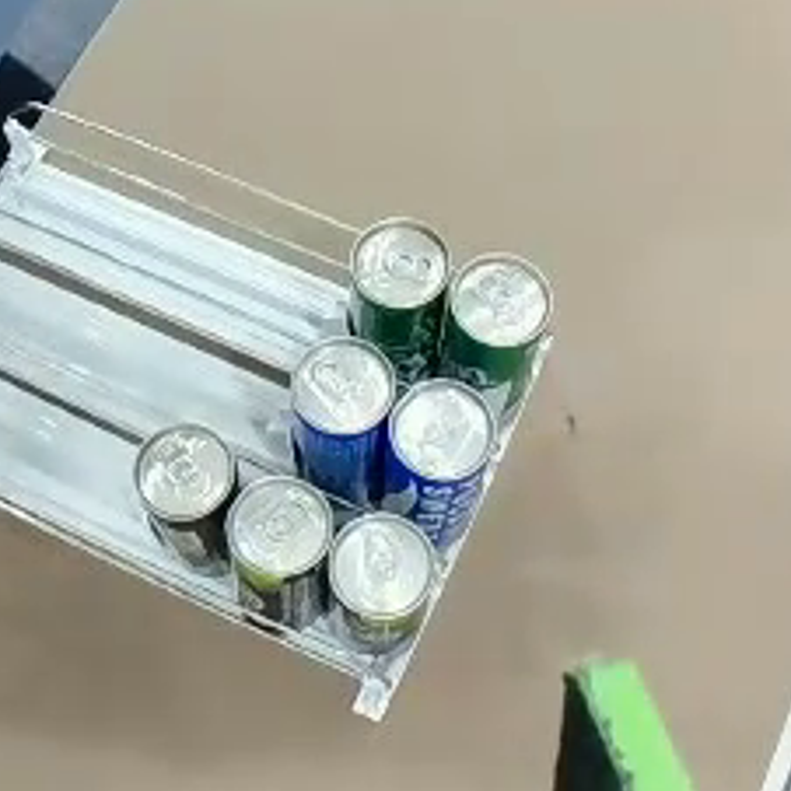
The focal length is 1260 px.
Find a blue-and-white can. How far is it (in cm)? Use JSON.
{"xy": [439, 432], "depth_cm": 59.7}
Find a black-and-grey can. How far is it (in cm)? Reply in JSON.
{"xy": [190, 477], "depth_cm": 61.6}
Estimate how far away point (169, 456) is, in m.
0.622
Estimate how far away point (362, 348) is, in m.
0.622
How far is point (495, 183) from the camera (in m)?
0.813
